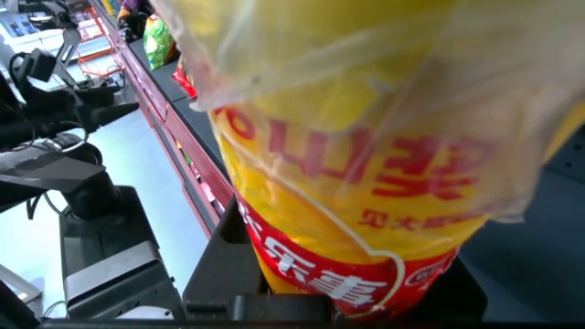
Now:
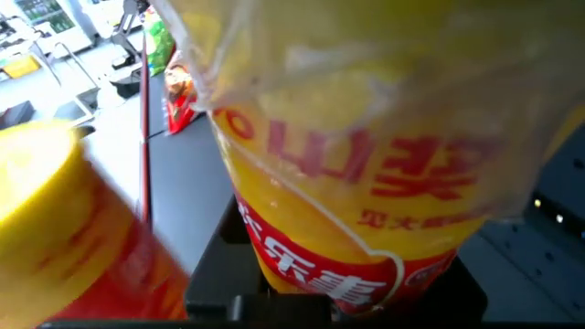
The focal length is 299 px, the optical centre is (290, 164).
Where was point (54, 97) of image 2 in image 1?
out of view
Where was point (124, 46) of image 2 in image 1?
[62, 77]
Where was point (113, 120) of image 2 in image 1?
hidden
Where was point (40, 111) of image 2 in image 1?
out of view
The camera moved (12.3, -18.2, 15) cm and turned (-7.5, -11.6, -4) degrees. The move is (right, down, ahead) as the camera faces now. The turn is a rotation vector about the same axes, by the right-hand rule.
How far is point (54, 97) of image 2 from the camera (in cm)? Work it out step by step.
Same point in image 1: out of view, so can't triangulate
Estimated depth ≈ 307.8 cm
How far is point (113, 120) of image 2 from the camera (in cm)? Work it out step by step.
Same point in image 1: hidden, so can't triangulate
Estimated depth ≈ 248.8 cm
